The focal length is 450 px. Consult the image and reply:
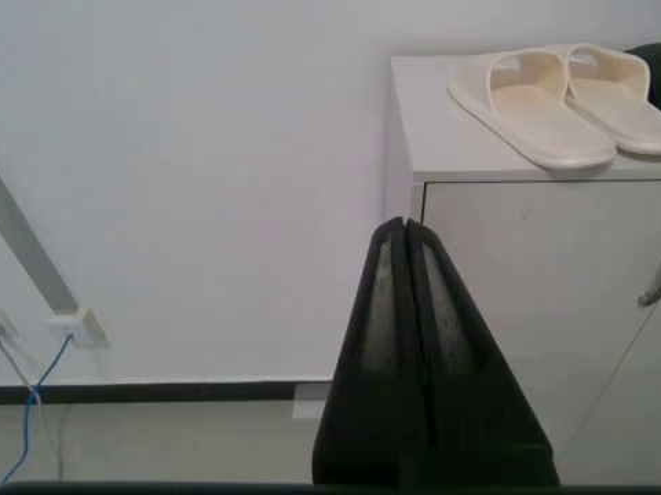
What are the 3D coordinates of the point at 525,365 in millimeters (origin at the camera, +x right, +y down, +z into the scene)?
(209, 127, 466)

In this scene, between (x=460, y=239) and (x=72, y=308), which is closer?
(x=460, y=239)

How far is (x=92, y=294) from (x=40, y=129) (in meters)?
0.298

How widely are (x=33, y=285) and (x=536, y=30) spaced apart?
839mm

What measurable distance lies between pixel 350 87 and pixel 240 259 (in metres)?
0.325

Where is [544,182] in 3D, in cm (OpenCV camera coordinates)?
(15.8, -4.8, 32.2)

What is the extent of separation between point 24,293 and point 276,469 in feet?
1.785

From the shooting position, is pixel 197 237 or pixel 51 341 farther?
pixel 51 341

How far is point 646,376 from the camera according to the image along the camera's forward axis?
1.596 ft

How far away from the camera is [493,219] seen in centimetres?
34.2

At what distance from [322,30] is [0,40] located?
1.192 feet

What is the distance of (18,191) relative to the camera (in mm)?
665

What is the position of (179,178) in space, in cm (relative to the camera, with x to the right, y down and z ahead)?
(-20.7, -9.6, 64.3)

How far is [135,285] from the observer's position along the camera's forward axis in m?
0.776

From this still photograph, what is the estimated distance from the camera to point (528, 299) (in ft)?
1.310

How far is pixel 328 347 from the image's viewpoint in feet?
2.840

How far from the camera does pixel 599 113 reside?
0.350 metres

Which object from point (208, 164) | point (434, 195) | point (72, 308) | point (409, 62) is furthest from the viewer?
point (72, 308)

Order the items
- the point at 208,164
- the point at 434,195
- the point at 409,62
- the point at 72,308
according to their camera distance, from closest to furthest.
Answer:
the point at 434,195 < the point at 409,62 < the point at 208,164 < the point at 72,308

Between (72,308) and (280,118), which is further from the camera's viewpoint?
(72,308)

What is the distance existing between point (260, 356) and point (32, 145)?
20.02 inches

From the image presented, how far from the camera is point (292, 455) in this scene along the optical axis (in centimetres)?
89.0

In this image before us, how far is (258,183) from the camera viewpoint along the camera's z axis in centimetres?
64.6
